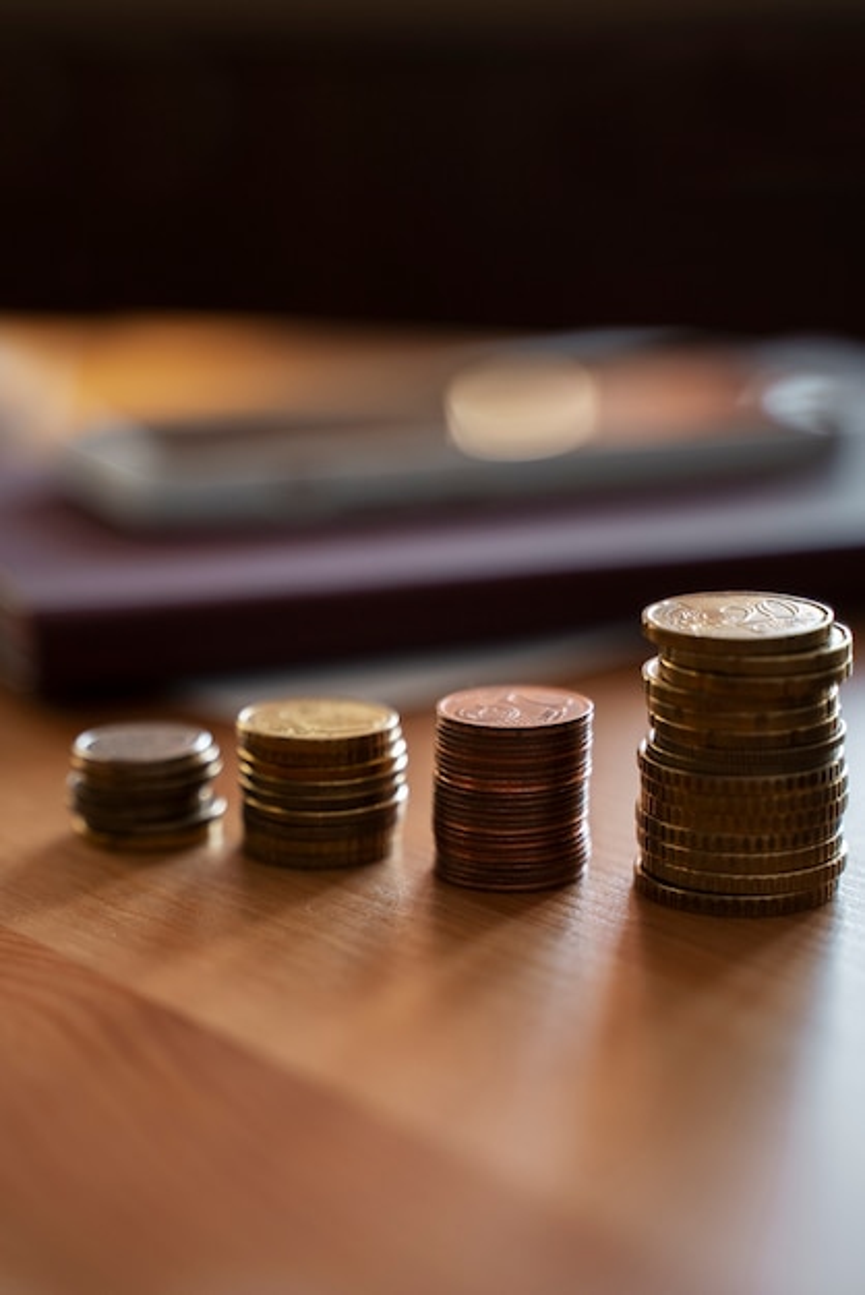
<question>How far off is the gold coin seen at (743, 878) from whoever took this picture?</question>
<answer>The camera is 36.5 cm from the gold coin seen at (743, 878).</answer>
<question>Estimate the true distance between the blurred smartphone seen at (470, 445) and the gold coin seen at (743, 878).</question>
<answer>Best guess: 21.4 cm.</answer>
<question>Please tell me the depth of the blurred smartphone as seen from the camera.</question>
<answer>56.8 cm, roughly.</answer>
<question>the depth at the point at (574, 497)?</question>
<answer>The depth is 54.9 cm.</answer>
